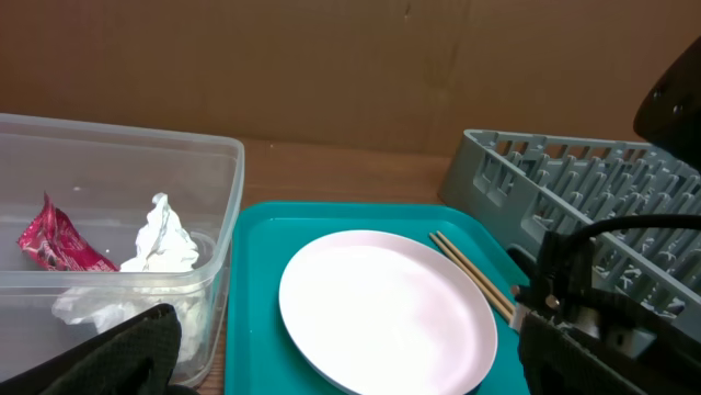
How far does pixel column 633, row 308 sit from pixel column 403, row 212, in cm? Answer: Straight line: 30.2 centimetres.
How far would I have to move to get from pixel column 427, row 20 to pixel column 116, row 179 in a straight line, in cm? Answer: Around 47.3 centimetres, point to point.
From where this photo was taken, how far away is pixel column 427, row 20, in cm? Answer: Close to 54.3 centimetres.
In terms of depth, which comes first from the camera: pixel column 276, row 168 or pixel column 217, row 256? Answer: It looks like pixel column 217, row 256 is nearer.
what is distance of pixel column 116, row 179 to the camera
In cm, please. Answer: 32.6 centimetres or so.
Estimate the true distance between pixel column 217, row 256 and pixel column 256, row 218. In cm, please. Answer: approx 19.8 centimetres
